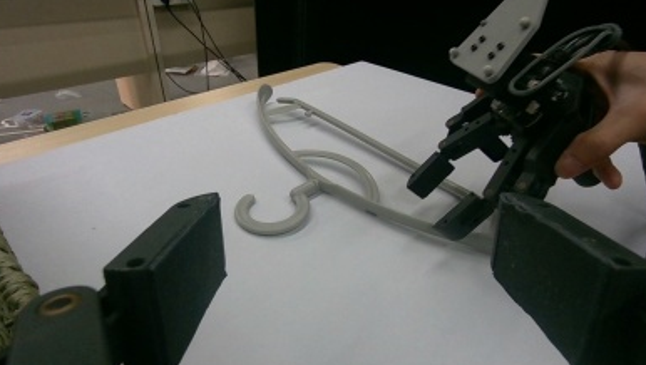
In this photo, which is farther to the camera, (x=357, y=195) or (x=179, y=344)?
(x=357, y=195)

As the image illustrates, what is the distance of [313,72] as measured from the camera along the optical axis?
2.356 ft

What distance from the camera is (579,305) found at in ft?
0.227

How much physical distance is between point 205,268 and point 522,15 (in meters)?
0.242

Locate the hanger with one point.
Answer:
[325, 166]

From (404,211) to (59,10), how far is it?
1.622m

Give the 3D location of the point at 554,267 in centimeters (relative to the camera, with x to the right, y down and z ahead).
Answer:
(5.0, 1.8, 7.7)

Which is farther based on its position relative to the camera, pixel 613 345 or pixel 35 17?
pixel 35 17

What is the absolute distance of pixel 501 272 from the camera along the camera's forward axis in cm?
9.6

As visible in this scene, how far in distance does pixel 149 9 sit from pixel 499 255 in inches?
71.20

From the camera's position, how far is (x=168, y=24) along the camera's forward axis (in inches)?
63.70

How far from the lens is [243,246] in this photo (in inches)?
11.23

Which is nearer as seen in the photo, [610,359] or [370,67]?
[610,359]

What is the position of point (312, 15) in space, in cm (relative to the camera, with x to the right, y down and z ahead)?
(-4.3, -66.4, 145.5)

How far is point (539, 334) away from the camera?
23.3 cm

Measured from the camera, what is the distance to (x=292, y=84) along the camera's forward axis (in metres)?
0.598

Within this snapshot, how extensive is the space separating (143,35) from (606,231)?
1.770 meters

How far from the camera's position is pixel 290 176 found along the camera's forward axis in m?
0.372
